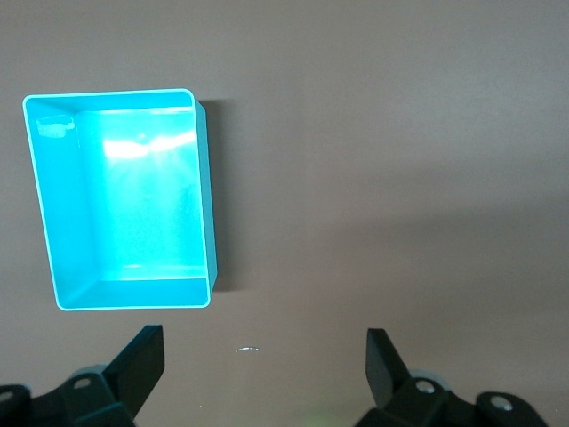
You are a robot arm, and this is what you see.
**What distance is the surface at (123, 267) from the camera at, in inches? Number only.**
24.6

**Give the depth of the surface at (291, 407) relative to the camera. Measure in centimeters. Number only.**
67.6

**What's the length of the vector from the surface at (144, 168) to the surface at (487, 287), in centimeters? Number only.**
65.1

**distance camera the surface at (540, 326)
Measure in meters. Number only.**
0.641

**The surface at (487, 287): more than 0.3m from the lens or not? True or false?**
true

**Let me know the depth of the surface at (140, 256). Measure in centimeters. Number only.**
62.1

